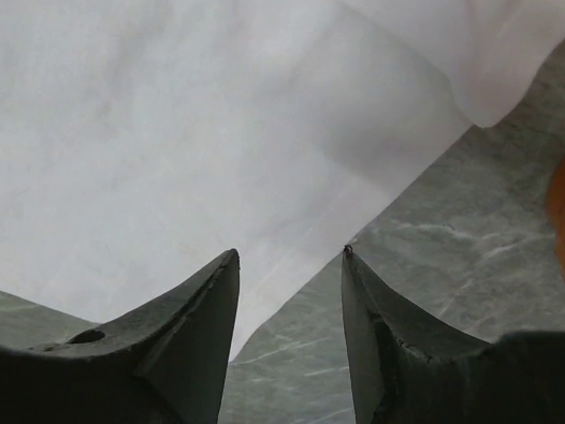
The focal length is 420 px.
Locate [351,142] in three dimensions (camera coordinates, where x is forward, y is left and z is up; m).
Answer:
(0.204, -0.034, 0.034)

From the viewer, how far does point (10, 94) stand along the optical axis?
0.620 ft

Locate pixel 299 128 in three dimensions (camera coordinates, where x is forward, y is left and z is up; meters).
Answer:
(0.199, -0.008, 0.040)

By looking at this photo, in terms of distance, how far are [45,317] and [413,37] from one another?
0.288 metres

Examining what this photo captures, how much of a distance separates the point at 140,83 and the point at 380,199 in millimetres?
132

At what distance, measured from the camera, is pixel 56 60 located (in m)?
0.179

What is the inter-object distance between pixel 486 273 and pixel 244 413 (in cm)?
25.9

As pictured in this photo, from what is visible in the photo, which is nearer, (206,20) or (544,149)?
(206,20)

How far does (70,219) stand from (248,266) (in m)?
0.103

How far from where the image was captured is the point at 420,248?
25.2 centimetres

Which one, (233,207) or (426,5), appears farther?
(233,207)

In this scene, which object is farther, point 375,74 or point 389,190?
point 389,190

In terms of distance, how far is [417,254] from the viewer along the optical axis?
0.255m

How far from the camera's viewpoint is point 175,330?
0.268 feet

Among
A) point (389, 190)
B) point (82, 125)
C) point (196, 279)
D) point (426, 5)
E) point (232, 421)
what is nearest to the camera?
point (196, 279)

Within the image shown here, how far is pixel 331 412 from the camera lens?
0.397 m

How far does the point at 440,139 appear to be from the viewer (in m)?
0.202

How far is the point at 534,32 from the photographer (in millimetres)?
168

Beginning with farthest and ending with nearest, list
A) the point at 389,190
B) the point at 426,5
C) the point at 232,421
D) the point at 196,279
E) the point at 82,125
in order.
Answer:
the point at 232,421
the point at 389,190
the point at 82,125
the point at 426,5
the point at 196,279

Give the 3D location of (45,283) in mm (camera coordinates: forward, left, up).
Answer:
(272, 149, -45)

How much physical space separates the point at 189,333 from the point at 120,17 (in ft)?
0.445

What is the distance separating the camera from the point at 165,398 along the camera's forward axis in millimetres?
75

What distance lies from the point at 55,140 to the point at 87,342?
16.0 centimetres
